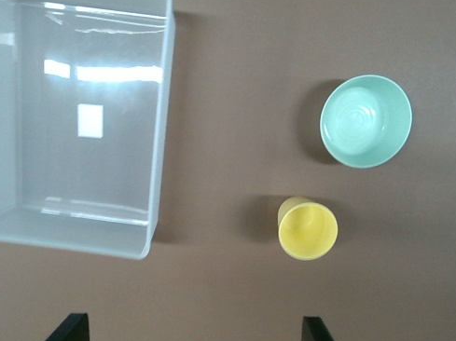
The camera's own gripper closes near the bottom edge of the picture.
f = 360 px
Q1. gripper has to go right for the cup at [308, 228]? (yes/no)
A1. Yes

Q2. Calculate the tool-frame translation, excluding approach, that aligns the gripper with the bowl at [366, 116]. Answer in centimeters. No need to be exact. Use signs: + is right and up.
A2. [22, 15]

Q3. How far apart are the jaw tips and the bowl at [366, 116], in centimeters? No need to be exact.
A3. 45

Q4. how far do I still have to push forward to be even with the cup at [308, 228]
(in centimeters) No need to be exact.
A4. 38

